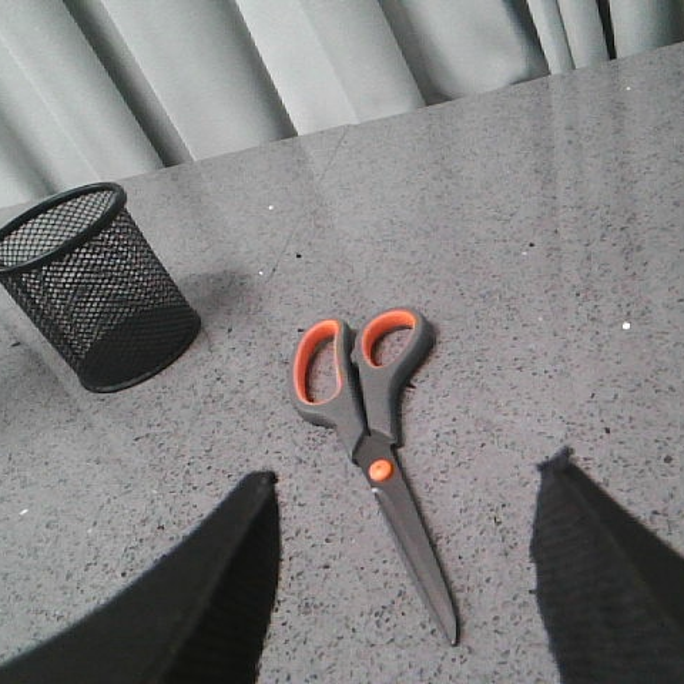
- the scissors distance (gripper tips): 22 centimetres.
